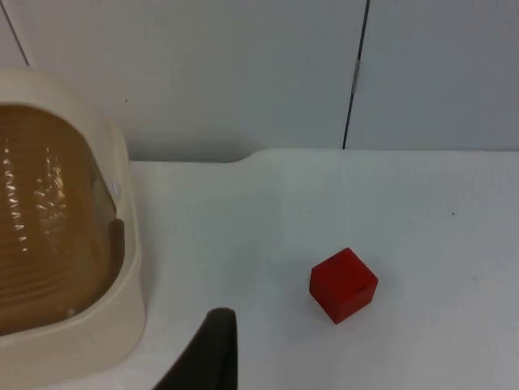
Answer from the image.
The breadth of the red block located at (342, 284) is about 6.8 centimeters.
